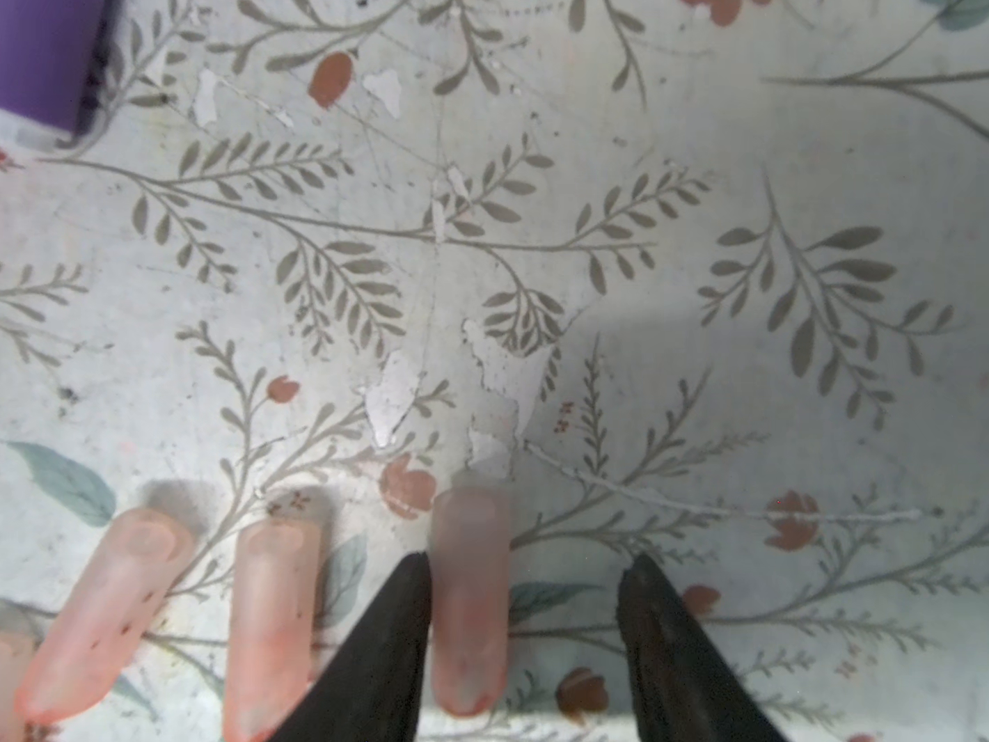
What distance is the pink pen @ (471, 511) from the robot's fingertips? 0.017 m away.
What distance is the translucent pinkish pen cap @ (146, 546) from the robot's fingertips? 0.075 m away.
